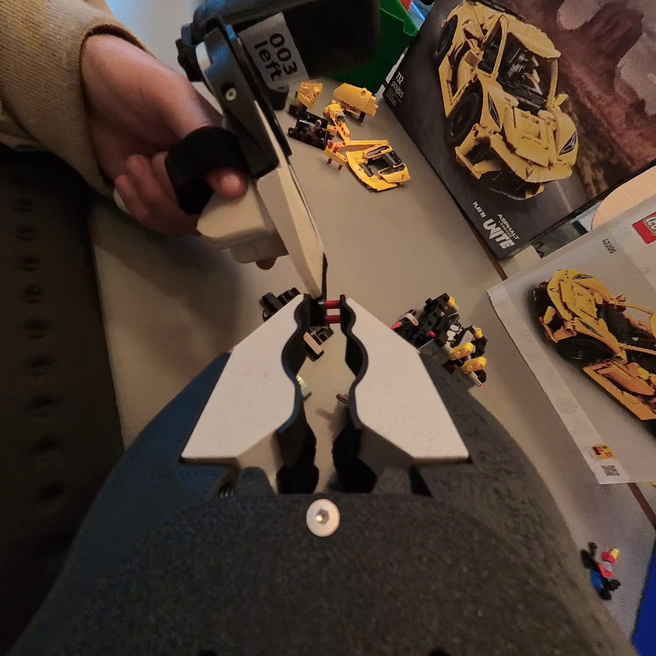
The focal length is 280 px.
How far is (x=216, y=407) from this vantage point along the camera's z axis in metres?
0.07

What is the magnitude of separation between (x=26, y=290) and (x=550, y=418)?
0.50 metres

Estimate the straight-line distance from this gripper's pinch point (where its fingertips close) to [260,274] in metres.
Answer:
0.12

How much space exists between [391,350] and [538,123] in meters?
0.47

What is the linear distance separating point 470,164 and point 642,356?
0.34 metres

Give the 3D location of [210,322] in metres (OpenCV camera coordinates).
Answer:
(-0.090, -0.004, 0.212)

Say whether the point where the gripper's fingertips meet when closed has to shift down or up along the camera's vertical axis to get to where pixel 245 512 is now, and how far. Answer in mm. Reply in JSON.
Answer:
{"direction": "down", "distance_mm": 49}

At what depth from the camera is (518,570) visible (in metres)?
0.04

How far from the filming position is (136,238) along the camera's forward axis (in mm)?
213

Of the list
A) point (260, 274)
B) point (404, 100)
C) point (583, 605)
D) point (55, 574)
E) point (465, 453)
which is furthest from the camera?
point (404, 100)

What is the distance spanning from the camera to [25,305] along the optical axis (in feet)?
0.49

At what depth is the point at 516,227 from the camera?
41.8 centimetres

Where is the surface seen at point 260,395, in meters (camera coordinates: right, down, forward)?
(-0.019, 0.019, 0.079)

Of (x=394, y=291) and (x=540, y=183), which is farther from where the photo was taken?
(x=540, y=183)

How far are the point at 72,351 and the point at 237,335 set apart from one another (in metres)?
0.10

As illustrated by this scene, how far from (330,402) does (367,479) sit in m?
0.06

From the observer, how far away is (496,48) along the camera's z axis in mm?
378

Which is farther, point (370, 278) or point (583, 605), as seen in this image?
point (370, 278)

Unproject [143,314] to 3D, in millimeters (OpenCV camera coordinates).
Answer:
(-129, -9, 193)

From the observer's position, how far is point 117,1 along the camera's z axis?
31.7 centimetres

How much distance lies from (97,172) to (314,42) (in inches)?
6.20

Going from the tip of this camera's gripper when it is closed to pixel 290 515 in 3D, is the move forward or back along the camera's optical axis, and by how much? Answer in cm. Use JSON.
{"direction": "back", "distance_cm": 10.2}

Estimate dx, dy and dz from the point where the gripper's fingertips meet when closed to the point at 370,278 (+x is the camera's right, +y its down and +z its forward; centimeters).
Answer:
(4.8, -4.0, 15.6)

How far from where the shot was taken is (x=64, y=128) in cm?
15.6

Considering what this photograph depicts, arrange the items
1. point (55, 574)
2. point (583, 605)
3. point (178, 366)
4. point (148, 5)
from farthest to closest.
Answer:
point (148, 5) > point (178, 366) > point (55, 574) > point (583, 605)

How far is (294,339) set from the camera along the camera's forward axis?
0.334 ft
